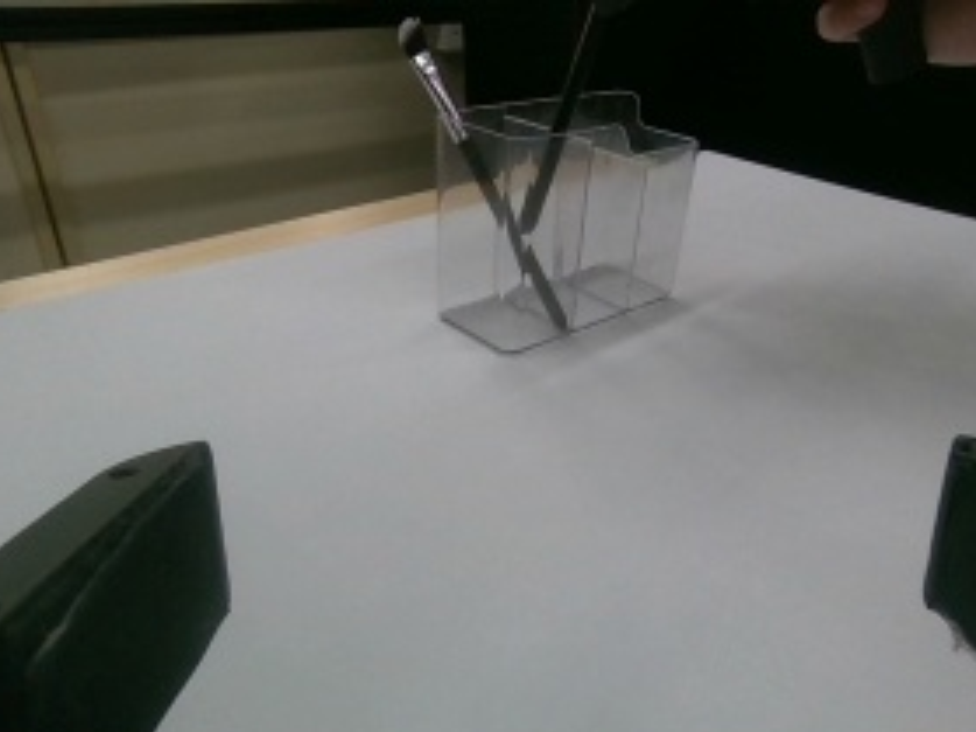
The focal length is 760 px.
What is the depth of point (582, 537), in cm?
25.8
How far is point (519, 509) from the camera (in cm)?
26.8
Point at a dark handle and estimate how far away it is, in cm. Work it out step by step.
Pixel: (893, 54)
Edges: (862, 42), (921, 42)
Size in pixels = 921 − 862 = 59 px
Physical size ≈ 2.4 cm
Distance = focal length × physical size ÷ size in pixels = 760 × 2.4 ÷ 59 = 30.9 cm
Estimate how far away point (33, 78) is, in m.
1.230
